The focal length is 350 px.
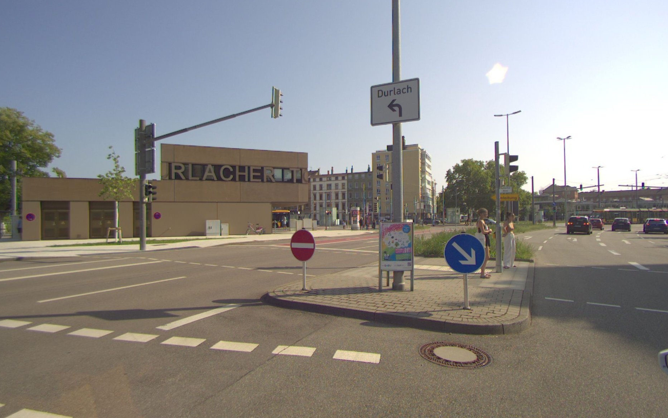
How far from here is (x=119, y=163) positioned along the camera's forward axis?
72.0 ft

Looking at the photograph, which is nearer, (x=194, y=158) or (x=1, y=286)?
(x=1, y=286)

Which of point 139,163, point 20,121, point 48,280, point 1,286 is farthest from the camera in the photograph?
point 20,121

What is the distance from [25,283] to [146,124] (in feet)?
39.7

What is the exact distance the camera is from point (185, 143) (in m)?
30.1

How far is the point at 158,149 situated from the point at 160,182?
8.60ft

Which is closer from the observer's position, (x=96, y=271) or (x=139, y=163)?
(x=96, y=271)

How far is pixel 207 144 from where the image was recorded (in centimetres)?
3075

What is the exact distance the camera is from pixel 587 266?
34.8 ft

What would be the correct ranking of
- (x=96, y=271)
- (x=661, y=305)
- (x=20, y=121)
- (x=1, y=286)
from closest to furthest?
(x=661, y=305), (x=1, y=286), (x=96, y=271), (x=20, y=121)

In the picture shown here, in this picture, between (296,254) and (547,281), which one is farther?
(547,281)

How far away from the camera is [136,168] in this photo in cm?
1754

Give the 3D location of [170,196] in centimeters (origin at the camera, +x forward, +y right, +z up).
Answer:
(2957, -1374, 101)

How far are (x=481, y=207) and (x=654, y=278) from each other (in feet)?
14.8

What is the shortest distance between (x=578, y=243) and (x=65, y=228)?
34971 mm

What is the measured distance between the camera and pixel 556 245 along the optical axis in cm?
1791

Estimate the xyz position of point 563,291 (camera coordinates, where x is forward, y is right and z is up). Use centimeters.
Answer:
(706, 462, -160)

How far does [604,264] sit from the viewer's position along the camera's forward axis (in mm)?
11283

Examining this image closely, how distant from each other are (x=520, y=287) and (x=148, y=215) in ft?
96.1

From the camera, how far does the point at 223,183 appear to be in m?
31.2

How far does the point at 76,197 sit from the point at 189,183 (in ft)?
26.7

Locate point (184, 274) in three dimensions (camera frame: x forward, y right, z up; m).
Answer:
(8.73, -3.71, -1.57)

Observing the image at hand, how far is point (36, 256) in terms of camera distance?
44.4 feet
